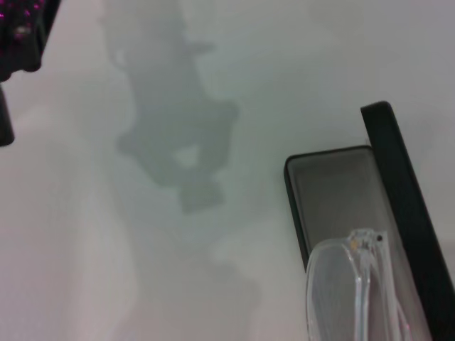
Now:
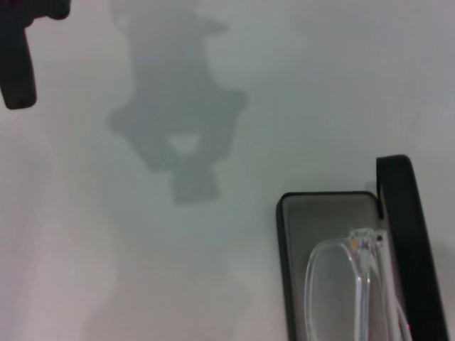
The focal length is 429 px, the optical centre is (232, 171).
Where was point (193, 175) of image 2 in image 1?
[206, 152]
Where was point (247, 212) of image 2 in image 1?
[258, 179]
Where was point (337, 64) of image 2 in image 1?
[327, 36]
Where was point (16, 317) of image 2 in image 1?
[68, 288]
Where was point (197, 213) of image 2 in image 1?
[213, 185]
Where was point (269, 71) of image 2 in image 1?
[264, 52]
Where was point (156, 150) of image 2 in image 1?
[170, 135]
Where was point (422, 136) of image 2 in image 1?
[415, 90]
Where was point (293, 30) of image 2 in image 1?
[283, 11]
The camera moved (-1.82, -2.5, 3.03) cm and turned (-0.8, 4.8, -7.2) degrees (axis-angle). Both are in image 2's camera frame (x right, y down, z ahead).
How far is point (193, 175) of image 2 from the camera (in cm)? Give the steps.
In image 1: (206, 152)
Lens distortion: small
Without the rotation = (206, 152) rotated by (0.8, -4.8, 7.2) degrees = (173, 140)
Disparity in y = 140 - 175 = -35 px
Pixels from centre = 140 - 171 = -31 px
Depth = (focal length × move down - pixels from centre × move ahead) / disparity = (429 × (-2.5) - (-31) × 3.03) / (-35) = (-1072.5 - (-93.93)) / (-35) = -978.57 / (-35) = 28.0 cm
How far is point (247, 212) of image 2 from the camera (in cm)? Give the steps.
In image 1: (258, 179)
Lens distortion: small
Without the rotation = (258, 179) rotated by (0.8, -4.8, 7.2) degrees = (221, 174)
Disparity in y = 174 - 212 = -38 px
Pixels from centre = 174 - 171 = 3 px
Depth = (focal length × move down - pixels from centre × move ahead) / disparity = (429 × (-2.5) - 3 × 3.03) / (-38) = (-1072.5 - 9.09) / (-38) = -1081.59 / (-38) = 28.5 cm
